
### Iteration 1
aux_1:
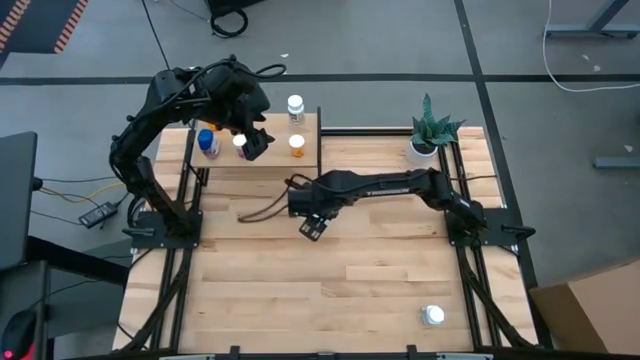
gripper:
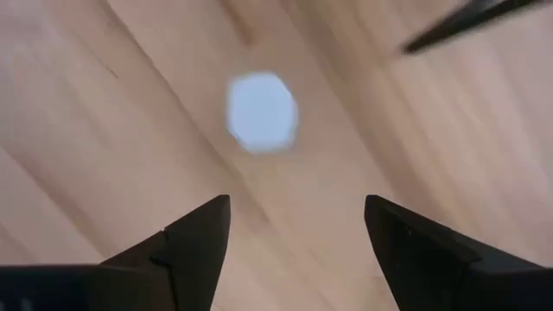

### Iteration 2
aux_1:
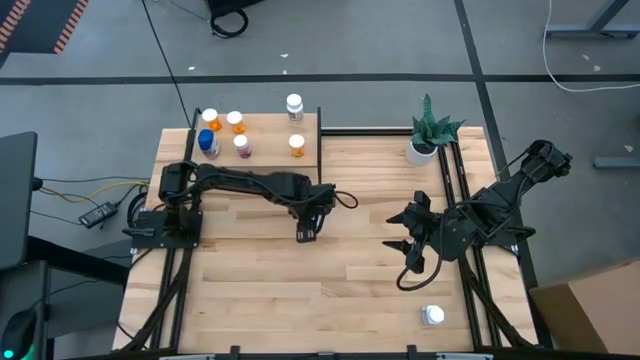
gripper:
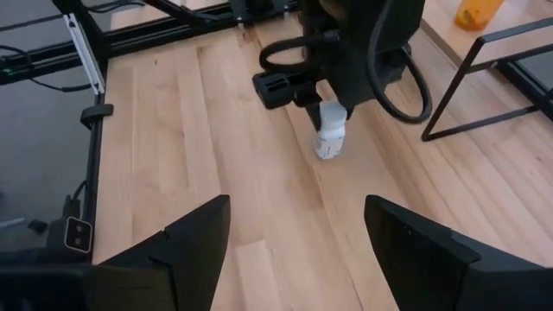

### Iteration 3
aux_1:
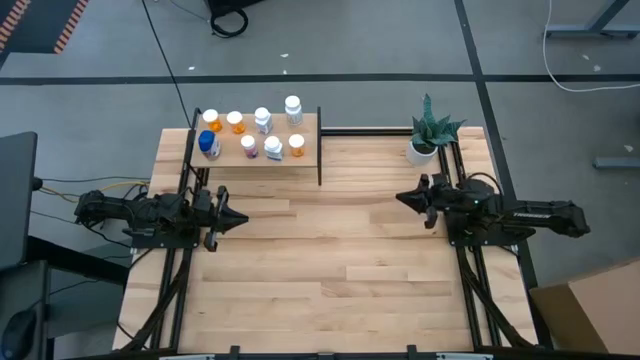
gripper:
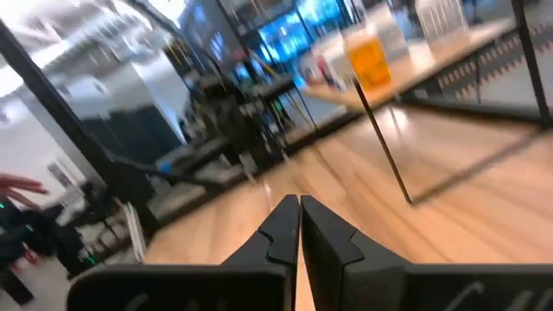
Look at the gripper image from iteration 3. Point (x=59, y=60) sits three hundred nine centimetres from the camera.
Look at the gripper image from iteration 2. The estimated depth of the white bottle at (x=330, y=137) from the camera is thirty-nine centimetres.
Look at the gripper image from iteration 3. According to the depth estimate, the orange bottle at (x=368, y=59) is thirty-six centimetres from the camera.
